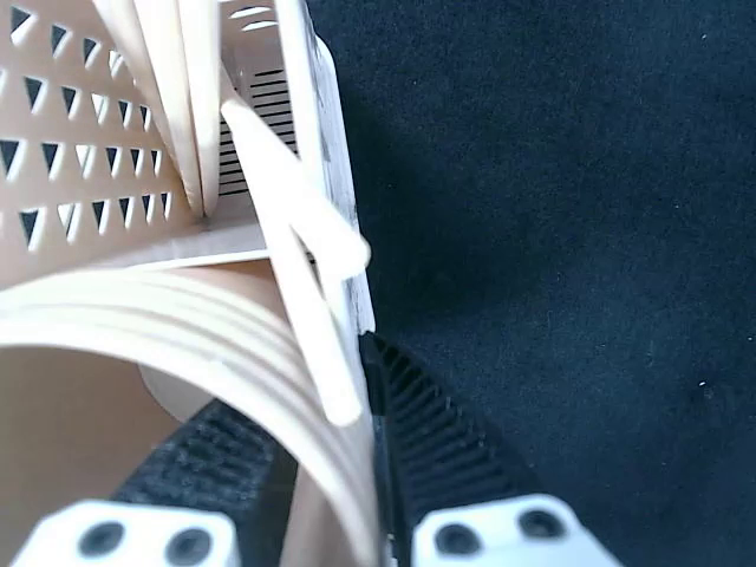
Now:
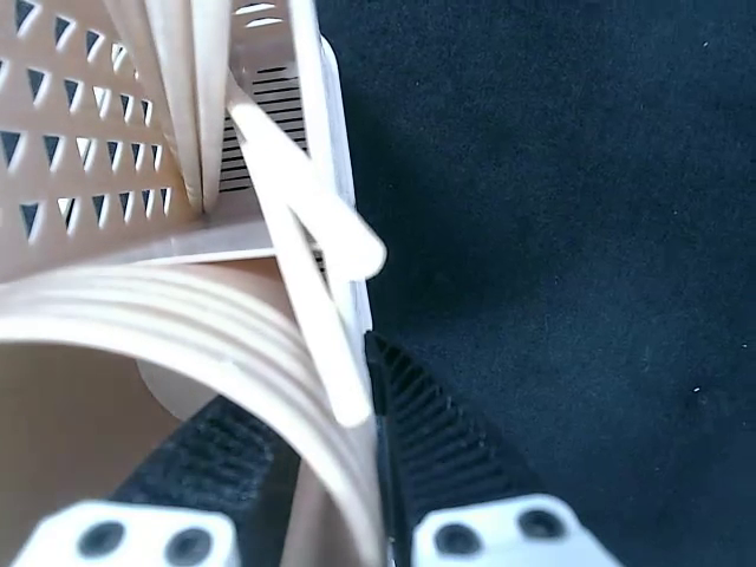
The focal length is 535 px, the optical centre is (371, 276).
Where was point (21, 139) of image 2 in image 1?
[20, 147]
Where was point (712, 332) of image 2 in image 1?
[716, 326]
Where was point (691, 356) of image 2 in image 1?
[695, 350]
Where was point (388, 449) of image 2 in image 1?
[386, 451]
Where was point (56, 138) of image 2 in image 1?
[54, 146]
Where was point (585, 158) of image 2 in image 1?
[584, 154]
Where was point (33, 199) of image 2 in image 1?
[33, 206]
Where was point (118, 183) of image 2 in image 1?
[118, 189]
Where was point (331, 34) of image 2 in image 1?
[327, 35]
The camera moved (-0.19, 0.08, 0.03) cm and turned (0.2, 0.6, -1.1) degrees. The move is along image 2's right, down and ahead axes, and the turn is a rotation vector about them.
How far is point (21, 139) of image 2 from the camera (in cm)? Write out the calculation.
Match in image 1: (20, 147)
Lens distortion: small
With the camera's turn undone = (20, 147) rotated by (-0.2, -0.6, 1.1) degrees = (15, 141)
Disparity in x = 15 - 21 = -6 px, too small to triangulate
Estimated depth ~ 11.9 cm
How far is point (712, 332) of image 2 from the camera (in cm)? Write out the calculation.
Match in image 1: (716, 326)
Lens distortion: small
With the camera's turn undone = (716, 326) rotated by (-0.2, -0.6, 1.1) degrees = (707, 334)
Disparity in x = 707 - 712 = -5 px, too small to triangulate
Estimated depth ~ 23.6 cm
